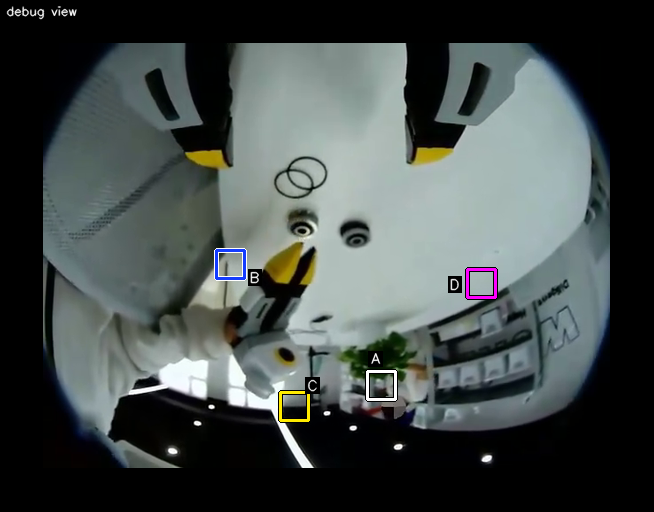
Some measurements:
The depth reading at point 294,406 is 154.7 inches.
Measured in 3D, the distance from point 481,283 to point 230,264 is 31.4 inches.
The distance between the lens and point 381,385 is 108.6 inches.
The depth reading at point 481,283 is 19.9 inches.
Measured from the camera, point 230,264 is 14.4 inches away.
